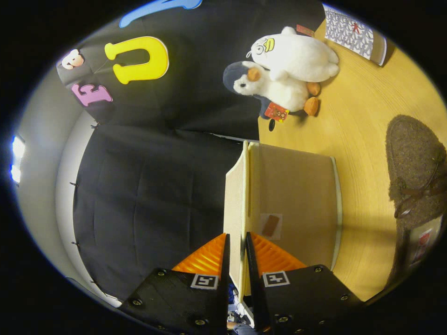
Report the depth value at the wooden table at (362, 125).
164 mm
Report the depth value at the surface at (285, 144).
447 mm
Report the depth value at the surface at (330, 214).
188 mm
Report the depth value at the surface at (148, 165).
940 mm
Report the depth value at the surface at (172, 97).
668 mm
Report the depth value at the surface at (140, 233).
793 mm
